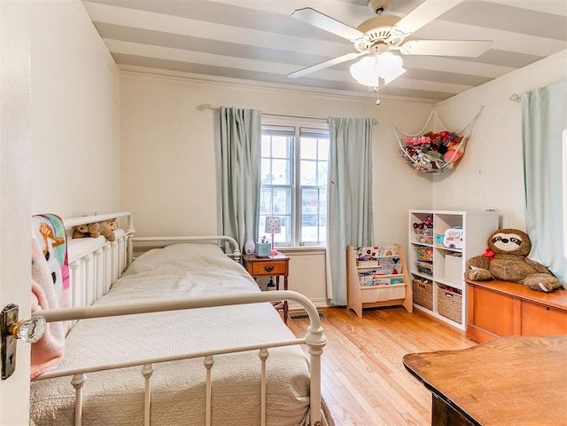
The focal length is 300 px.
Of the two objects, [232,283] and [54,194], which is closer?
[54,194]

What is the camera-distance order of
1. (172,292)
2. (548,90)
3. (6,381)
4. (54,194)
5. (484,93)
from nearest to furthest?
1. (6,381)
2. (54,194)
3. (172,292)
4. (548,90)
5. (484,93)

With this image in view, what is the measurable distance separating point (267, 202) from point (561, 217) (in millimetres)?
2507

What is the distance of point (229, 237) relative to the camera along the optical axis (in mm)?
2857

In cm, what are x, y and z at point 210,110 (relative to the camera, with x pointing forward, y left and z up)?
(296, 73, 102)

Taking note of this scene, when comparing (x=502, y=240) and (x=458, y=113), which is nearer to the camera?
(x=502, y=240)

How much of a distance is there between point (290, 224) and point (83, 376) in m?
2.58

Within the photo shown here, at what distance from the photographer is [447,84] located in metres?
3.01

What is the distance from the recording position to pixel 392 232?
11.6 feet

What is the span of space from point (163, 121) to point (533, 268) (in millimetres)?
3512

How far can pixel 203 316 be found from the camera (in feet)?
4.37

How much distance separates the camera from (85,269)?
57.5 inches

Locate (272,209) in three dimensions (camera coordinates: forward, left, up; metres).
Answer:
(3.24, 0.12, 0.03)

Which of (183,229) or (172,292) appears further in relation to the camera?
(183,229)

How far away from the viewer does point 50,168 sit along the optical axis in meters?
1.38

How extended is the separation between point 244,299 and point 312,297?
252cm

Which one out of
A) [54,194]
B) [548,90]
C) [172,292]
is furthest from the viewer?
[548,90]

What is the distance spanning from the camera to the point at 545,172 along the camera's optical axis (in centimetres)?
244

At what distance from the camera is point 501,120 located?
285cm

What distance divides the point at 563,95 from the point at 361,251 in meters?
2.11

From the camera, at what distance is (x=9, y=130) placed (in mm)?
455

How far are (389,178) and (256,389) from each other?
10.1 feet

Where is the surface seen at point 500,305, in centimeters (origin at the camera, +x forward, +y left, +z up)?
(238, -174, -74)
